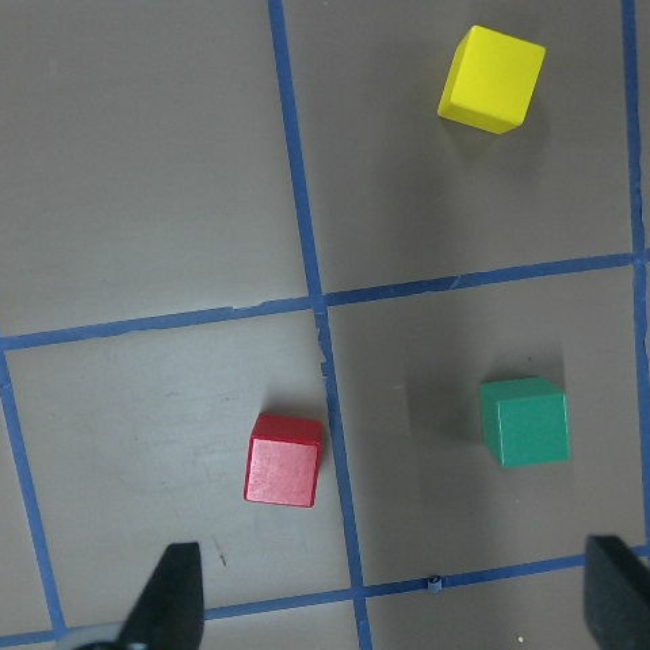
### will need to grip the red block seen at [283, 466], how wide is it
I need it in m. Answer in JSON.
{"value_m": 0.05}

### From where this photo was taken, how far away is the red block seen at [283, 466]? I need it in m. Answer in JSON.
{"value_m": 0.43}

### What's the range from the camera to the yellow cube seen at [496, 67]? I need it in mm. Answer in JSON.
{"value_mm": 391}

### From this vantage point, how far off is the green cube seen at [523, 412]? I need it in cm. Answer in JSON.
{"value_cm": 43}

